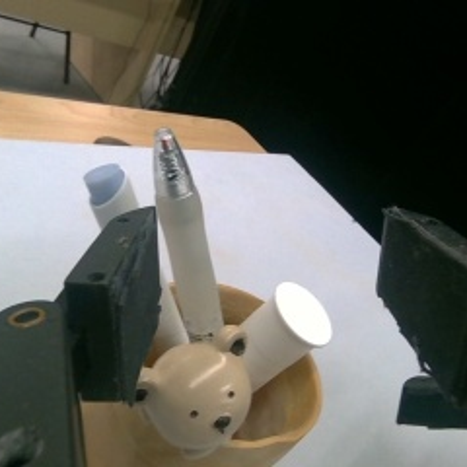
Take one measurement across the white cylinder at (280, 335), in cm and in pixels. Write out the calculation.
True span ≈ 2.4 cm
Endpoints: (260, 306), (297, 361)
Span in the image = √((297 - 260)² + (361 - 306)²) = 66 px
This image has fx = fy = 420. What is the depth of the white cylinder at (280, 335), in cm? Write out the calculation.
Depth = focal length × true span / span in the image = 420 × 2.4 / 66 = 15.3 cm
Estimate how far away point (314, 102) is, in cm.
124.7
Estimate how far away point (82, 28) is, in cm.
149.0
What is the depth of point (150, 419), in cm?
11.1
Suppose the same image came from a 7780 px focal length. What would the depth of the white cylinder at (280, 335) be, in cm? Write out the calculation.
Depth = focal length × true span / span in the image = 7780 × 2.4 / 66 = 282.9 cm
